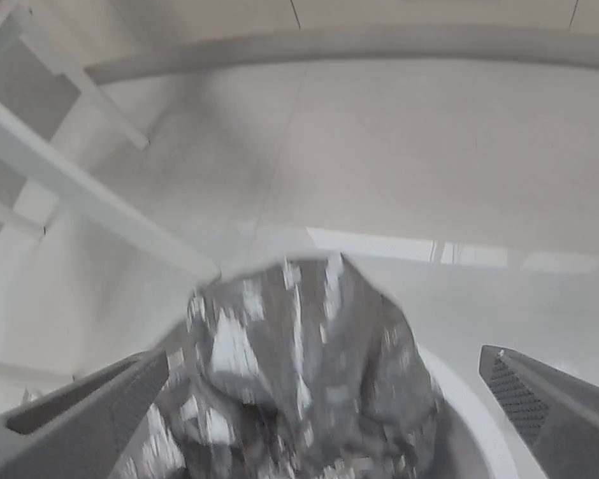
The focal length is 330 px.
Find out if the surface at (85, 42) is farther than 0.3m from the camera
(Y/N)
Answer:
Y
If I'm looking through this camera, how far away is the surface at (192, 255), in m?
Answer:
roughly 0.439m
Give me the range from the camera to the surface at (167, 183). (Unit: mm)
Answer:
roughly 610mm
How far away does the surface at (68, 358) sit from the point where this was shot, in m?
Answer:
roughly 0.522m
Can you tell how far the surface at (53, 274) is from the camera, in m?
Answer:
roughly 0.607m
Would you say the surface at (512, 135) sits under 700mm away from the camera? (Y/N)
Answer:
Y
